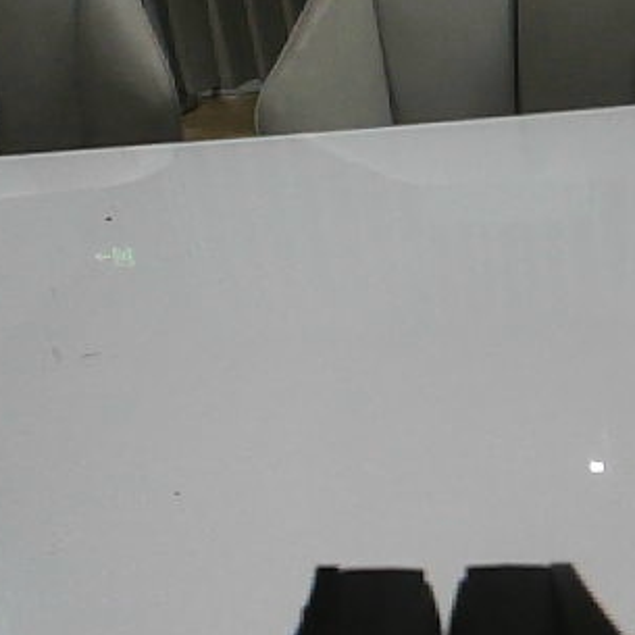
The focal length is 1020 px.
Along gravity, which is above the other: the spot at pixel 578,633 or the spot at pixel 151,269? the spot at pixel 578,633
